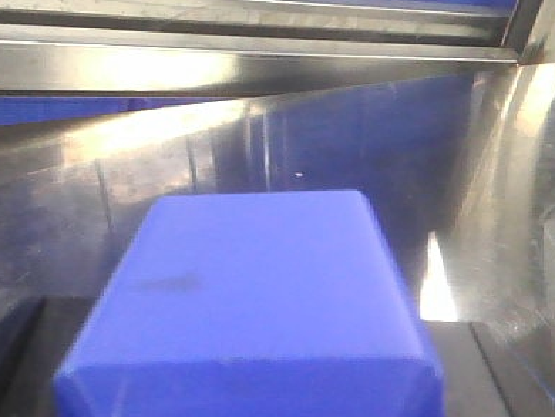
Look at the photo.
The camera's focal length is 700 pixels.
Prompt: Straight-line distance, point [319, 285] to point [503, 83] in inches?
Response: around 25.1 inches

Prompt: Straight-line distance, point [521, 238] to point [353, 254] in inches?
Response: around 17.1 inches

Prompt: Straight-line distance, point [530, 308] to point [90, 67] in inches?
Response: around 13.9 inches

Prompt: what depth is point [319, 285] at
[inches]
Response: around 3.8 inches

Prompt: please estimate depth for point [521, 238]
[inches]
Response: around 20.0 inches

